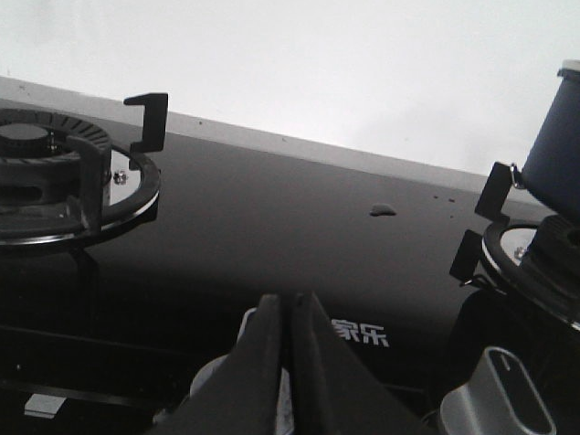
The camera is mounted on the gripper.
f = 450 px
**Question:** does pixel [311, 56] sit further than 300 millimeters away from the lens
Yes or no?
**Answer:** yes

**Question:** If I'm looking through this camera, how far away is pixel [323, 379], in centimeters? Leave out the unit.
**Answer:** 7.7

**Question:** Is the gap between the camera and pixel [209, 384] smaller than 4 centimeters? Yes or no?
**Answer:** no

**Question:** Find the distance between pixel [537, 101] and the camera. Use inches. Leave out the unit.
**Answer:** 21.5

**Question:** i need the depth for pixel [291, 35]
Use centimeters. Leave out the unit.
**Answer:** 50.8

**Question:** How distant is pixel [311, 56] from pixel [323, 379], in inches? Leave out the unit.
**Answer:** 19.3

